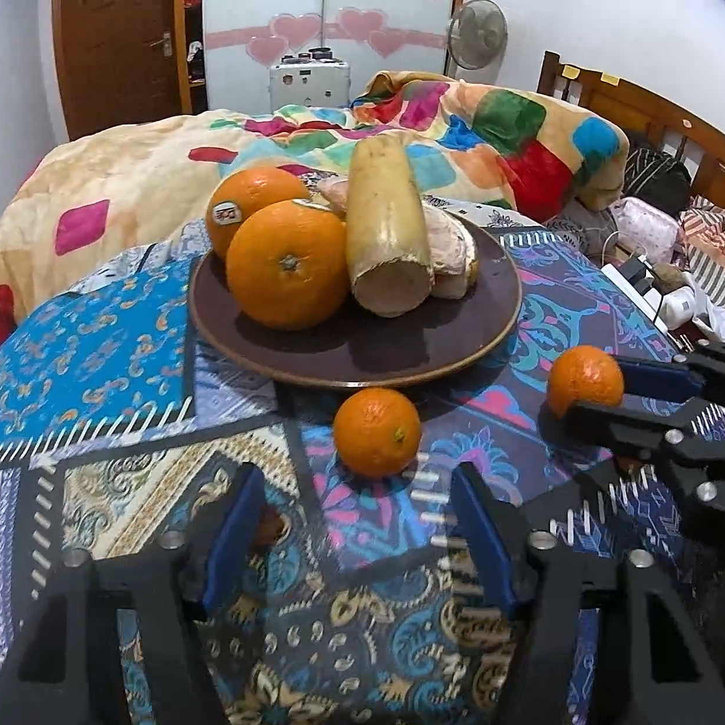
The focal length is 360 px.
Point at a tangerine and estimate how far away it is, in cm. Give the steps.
Location: (376, 431)
Opposite edges: (366, 388), (388, 476)
Size in pixels = √((388 − 366)² + (476 − 388)²) = 91 px
True size ≈ 3.3 cm
Depth = focal length × true size / size in pixels = 360 × 3.3 / 91 = 13.1 cm
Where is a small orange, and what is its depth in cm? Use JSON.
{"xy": [585, 374], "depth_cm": 12.6}
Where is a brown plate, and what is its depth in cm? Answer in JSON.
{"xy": [498, 304], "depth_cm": 18.3}
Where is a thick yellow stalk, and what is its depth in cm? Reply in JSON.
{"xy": [387, 222], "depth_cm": 13.2}
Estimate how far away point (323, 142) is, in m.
0.516
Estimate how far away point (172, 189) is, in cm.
38.3
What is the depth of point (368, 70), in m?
1.419
